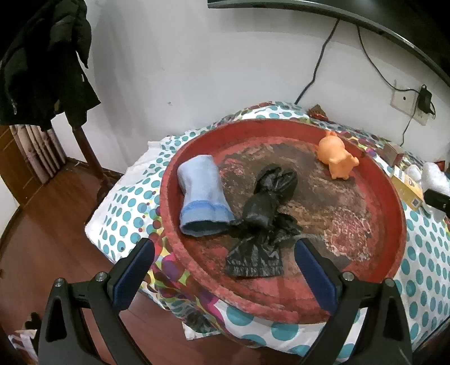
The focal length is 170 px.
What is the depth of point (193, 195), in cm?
16.3
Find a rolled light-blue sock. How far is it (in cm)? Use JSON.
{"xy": [201, 194], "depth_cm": 16.4}
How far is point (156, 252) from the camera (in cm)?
16.9
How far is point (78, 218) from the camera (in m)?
0.928
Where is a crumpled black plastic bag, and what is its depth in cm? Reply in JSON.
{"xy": [264, 213], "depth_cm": 15.1}
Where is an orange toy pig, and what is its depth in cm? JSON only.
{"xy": [336, 157], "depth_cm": 20.8}
